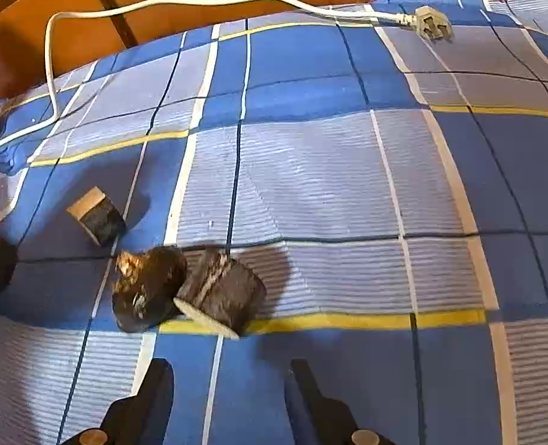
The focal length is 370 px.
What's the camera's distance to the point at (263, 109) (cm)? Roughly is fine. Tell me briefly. The distance from the camera to the point at (263, 109) is 27 centimeters.
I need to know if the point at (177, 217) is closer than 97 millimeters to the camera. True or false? false
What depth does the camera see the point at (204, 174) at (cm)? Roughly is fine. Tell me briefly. The camera is separated from the point at (204, 174) by 24 centimeters.
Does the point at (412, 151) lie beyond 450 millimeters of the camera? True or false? false
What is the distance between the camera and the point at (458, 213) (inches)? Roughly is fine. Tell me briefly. The distance between the lens and the point at (458, 213) is 7 inches.
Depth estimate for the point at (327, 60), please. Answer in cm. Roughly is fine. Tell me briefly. The point at (327, 60) has a depth from the camera of 30 centimeters.
